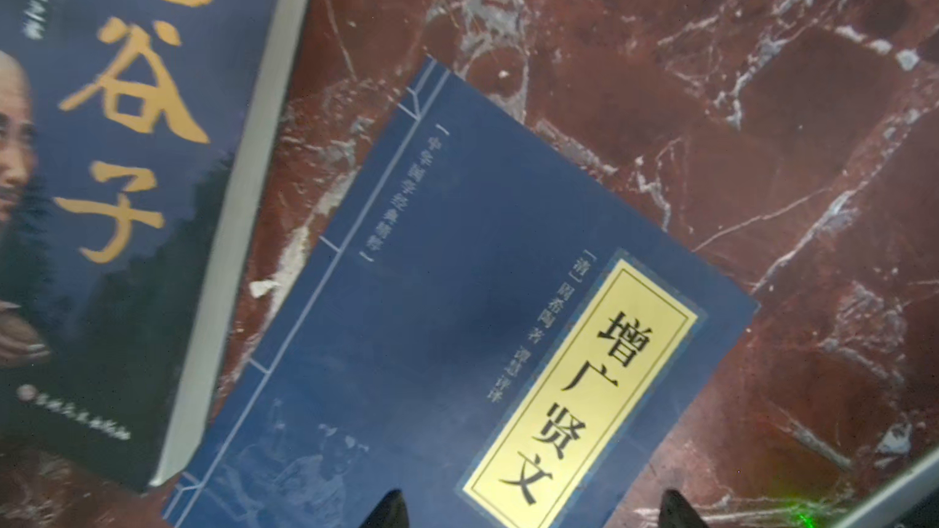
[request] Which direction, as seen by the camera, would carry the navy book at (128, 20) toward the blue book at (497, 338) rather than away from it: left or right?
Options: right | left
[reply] right
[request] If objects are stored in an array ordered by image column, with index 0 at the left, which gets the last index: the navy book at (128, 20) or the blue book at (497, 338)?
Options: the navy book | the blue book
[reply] the blue book
